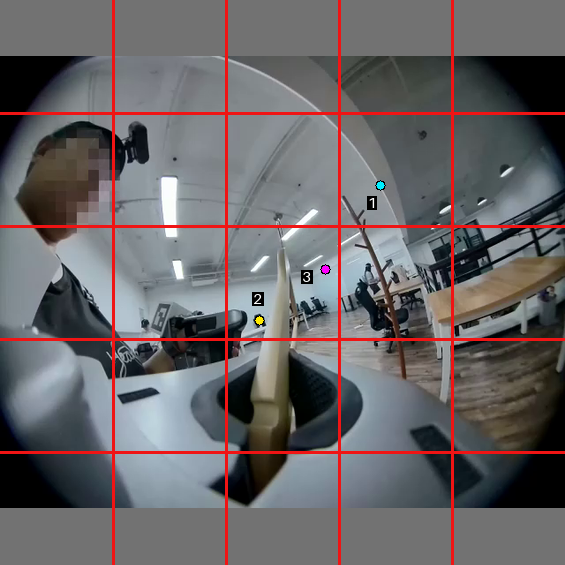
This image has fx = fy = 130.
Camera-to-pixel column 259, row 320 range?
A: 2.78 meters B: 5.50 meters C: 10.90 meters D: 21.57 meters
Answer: B
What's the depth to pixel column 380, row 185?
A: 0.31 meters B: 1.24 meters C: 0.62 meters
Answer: B
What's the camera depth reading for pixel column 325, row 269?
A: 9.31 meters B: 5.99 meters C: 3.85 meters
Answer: B
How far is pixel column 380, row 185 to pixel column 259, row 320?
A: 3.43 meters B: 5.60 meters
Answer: B
